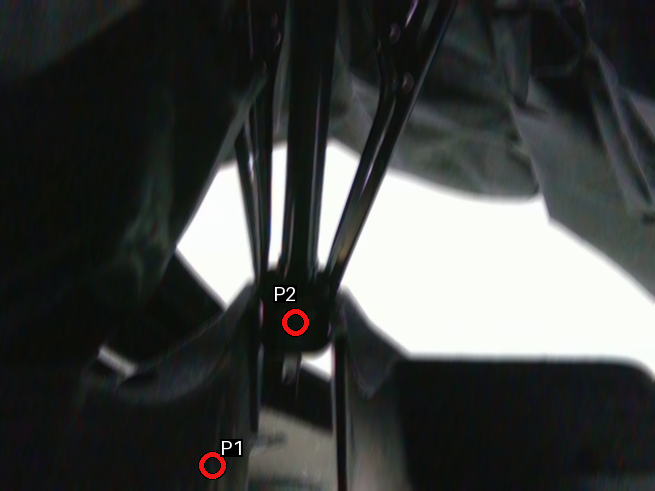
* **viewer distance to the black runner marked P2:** 0.127 metres
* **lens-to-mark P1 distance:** 0.067 metres
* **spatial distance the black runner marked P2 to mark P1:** 0.062 metres
